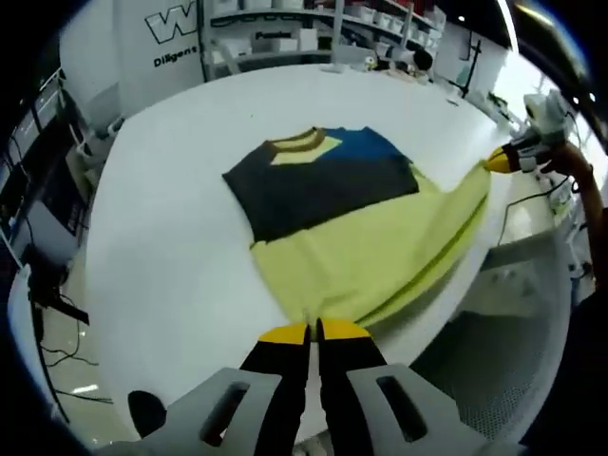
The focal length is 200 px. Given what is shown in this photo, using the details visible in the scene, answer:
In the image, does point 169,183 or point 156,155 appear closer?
point 169,183

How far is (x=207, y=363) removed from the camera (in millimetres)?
169

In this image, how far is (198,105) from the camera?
527mm

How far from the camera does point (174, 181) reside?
318 millimetres

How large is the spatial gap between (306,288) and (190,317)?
149mm

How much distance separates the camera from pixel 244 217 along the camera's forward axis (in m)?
0.280

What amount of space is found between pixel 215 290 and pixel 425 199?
363 millimetres

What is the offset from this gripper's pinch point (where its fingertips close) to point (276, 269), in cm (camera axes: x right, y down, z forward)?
(-3.5, 0.0, 11.4)

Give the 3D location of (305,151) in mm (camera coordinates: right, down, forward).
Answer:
(-5, -144, 364)

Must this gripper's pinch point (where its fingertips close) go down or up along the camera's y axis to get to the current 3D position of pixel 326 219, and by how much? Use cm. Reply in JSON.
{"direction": "up", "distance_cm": 6.1}

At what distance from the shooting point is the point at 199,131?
420 millimetres

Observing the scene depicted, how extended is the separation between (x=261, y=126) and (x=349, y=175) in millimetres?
248

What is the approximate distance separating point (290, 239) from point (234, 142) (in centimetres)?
27.2

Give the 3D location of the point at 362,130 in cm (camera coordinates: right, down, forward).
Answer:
(12.9, -22.9, 42.6)

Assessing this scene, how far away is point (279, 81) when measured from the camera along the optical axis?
0.658 metres

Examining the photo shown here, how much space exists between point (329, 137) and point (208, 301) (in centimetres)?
37.7

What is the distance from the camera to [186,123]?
0.454 metres

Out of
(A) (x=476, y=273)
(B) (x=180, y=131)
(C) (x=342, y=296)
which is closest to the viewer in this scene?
(C) (x=342, y=296)

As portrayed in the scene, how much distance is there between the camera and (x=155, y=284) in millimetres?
212

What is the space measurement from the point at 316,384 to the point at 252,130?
481 mm

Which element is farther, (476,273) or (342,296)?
(476,273)

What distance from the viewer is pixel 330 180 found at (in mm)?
322

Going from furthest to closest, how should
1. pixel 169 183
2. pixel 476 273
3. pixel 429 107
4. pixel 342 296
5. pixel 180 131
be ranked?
1. pixel 429 107
2. pixel 180 131
3. pixel 169 183
4. pixel 476 273
5. pixel 342 296

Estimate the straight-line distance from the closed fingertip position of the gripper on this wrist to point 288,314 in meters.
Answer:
0.099

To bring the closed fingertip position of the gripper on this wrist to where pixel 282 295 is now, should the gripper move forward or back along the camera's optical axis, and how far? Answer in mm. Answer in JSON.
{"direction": "forward", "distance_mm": 97}

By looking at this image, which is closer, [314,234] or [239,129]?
[314,234]

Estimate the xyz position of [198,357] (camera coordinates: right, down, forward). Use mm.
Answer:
(-126, 150, 171)
